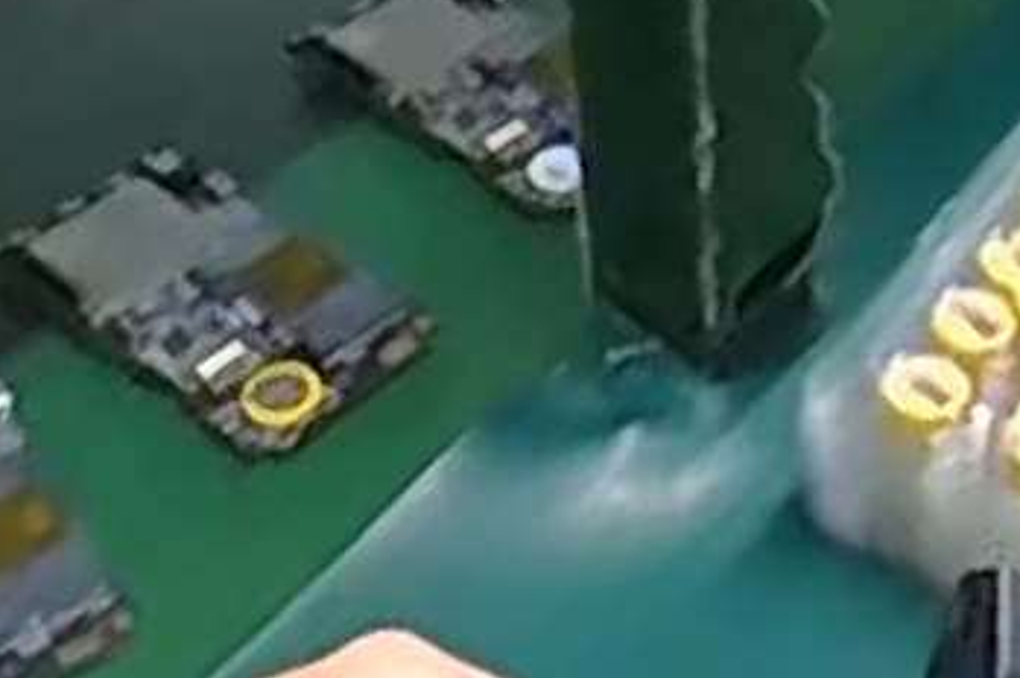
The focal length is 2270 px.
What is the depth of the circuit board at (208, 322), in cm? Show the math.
Endpoints: (0, 250), (432, 331)
Actual span: about 12.6 cm
Span in the image = sqrt((432 - 0)^2 + (331 - 250)^2) = 440 px
Distance = focal length * actual span / span in the image = 2270 * 12.6 / 440 = 65.0 cm
